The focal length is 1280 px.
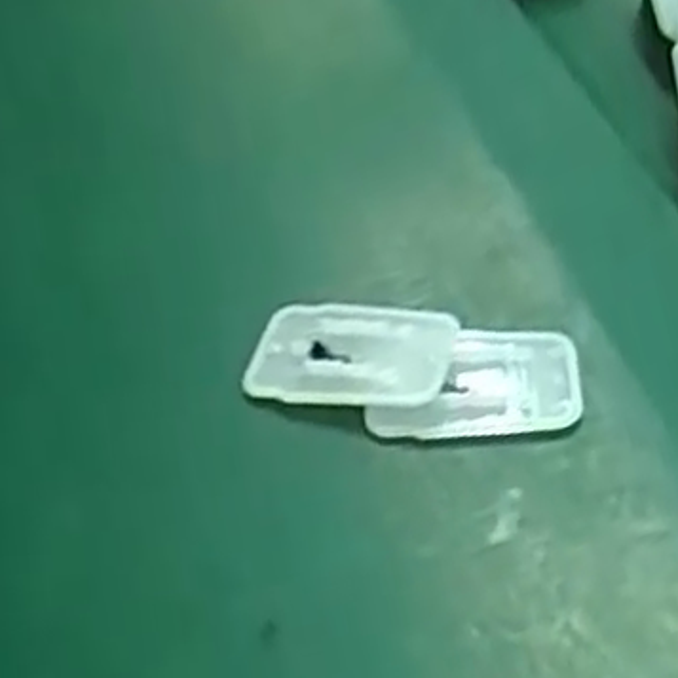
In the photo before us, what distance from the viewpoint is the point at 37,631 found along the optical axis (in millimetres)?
375

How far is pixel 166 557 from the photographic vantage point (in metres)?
0.39

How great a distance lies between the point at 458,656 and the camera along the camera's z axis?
14.18 inches

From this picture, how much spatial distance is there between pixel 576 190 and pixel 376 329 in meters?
0.10

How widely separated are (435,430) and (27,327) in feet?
1.87

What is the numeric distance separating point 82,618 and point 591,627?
148mm

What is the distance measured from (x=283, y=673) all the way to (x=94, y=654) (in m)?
0.06

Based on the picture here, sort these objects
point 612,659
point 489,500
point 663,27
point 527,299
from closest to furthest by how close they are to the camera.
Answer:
point 612,659
point 489,500
point 527,299
point 663,27

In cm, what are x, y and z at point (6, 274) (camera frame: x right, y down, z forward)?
(-23.8, -4.6, 91.7)

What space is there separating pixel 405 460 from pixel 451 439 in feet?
0.05

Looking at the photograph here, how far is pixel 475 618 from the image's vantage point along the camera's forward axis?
366 mm

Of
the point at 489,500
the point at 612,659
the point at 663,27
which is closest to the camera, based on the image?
the point at 612,659

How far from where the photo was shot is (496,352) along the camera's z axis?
430 millimetres

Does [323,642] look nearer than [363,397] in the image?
Yes

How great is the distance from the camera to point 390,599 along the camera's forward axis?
37.5 centimetres

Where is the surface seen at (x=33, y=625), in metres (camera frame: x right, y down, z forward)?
(-0.091, 0.085, 0.375)

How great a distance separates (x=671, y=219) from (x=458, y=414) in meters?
0.13

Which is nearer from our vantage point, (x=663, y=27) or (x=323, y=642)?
(x=323, y=642)

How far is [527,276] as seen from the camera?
0.46 m

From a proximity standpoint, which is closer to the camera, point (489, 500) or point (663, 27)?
point (489, 500)

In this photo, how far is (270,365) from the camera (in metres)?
0.44

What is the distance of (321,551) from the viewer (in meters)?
0.39

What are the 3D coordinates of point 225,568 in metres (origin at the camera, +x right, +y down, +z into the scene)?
(-0.035, 0.070, 0.385)
